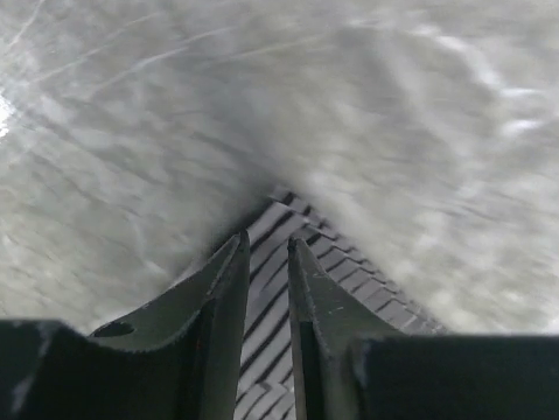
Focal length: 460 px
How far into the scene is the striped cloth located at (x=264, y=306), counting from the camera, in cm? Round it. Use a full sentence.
The z-distance from the camera to the striped cloth located at (x=264, y=306) is 20 cm.
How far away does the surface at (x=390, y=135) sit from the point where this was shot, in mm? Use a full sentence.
Measured from the camera, the surface at (x=390, y=135) is 176 mm away.
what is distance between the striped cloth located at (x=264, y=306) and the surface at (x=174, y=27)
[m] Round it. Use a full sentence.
The estimated distance from the surface at (x=174, y=27) to the striped cloth located at (x=264, y=306) is 0.12 m.
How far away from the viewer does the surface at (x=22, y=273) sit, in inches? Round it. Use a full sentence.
Seen from the camera, the surface at (x=22, y=273) lies at a depth of 6 in.
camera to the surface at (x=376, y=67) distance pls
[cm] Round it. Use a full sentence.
The distance between the lens and the surface at (x=376, y=67) is 16 cm.
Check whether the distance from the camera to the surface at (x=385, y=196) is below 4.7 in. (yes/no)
no
